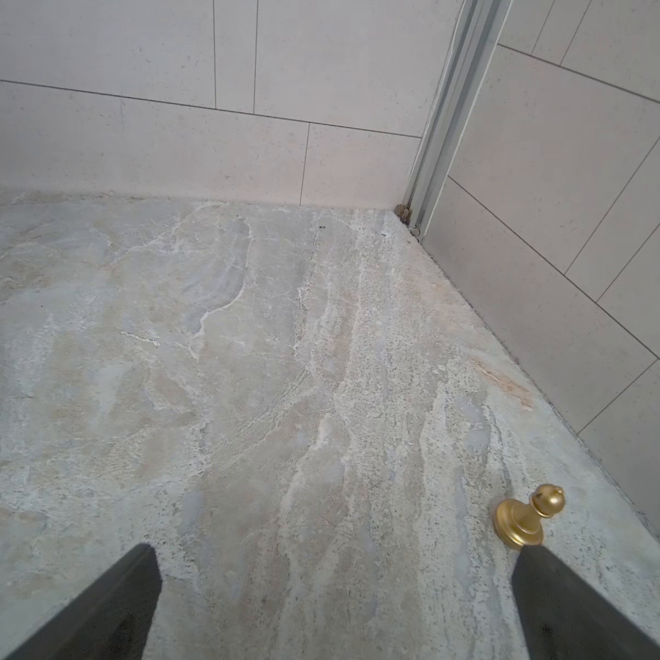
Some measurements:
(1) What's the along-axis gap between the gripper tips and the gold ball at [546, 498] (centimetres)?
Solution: 6.8 centimetres.
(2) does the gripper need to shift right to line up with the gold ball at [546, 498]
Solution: yes
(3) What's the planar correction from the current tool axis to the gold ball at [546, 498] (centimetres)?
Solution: Right by 10.2 centimetres / down by 5.2 centimetres.
